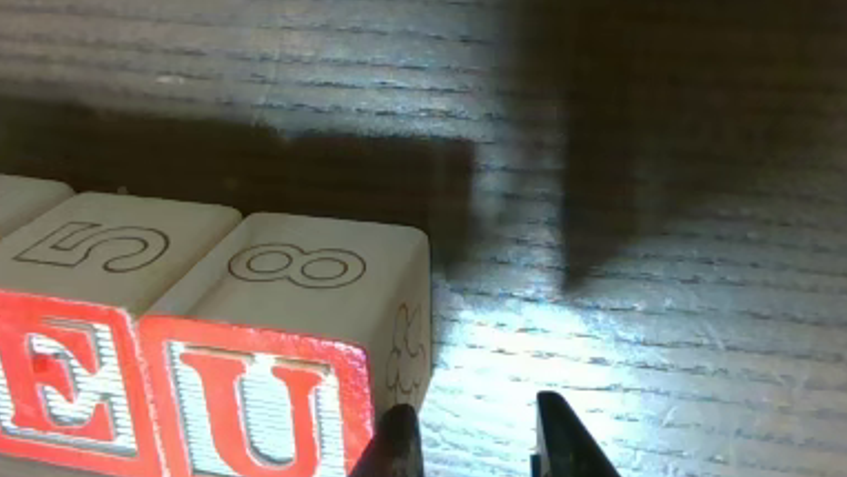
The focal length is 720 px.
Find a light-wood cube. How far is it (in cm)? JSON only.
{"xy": [43, 302], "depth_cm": 9.0}
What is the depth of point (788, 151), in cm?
9.3
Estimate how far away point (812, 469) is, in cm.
11.2
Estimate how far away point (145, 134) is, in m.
0.113
